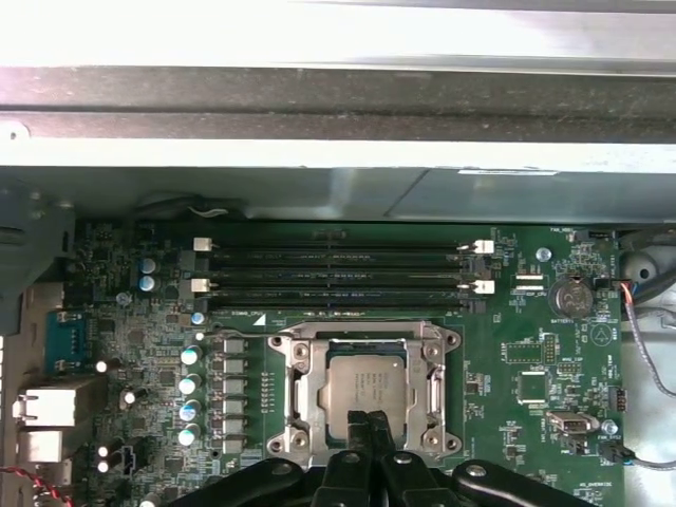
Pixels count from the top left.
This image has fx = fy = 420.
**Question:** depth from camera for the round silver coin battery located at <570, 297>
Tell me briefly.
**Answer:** 0.225 meters from the camera.

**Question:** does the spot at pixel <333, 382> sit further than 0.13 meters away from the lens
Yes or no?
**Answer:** Yes

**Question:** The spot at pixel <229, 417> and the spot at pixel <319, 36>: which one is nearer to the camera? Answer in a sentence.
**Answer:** The nearer one is the spot at pixel <229, 417>.

